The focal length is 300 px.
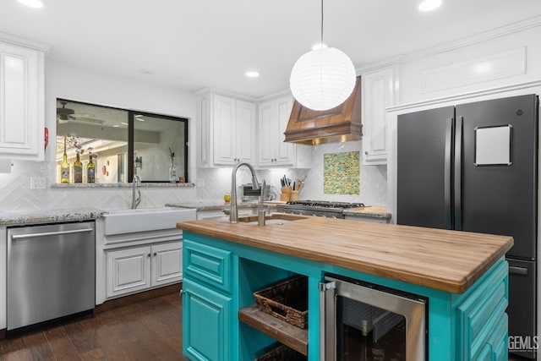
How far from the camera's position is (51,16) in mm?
2426

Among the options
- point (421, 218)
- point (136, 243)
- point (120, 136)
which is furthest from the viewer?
point (120, 136)

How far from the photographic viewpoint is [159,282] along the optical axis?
3293 millimetres

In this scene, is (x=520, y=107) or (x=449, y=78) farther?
(x=449, y=78)

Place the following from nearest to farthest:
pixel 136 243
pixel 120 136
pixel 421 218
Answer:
1. pixel 421 218
2. pixel 136 243
3. pixel 120 136

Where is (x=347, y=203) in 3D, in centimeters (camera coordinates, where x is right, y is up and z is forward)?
(95, -28, 374)

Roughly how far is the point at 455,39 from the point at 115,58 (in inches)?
133

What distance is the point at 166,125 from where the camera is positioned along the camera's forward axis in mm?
4320

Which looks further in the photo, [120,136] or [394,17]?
[120,136]

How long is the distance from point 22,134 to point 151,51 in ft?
4.66

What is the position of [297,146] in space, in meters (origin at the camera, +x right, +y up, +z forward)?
(0.37, 0.47, 4.27)

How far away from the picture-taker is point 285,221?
7.16 ft

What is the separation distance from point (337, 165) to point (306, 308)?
2695mm

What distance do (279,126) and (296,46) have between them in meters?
1.58

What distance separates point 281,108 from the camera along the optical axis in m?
4.45

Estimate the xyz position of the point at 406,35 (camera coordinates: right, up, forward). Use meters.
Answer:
(1.23, 1.31, 2.77)

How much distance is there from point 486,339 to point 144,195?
370cm

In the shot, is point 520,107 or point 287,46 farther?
point 287,46

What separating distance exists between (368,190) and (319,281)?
273 centimetres

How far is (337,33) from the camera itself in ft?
8.94

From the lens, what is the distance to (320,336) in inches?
48.4

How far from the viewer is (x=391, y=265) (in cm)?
100

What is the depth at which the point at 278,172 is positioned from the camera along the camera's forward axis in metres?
4.88
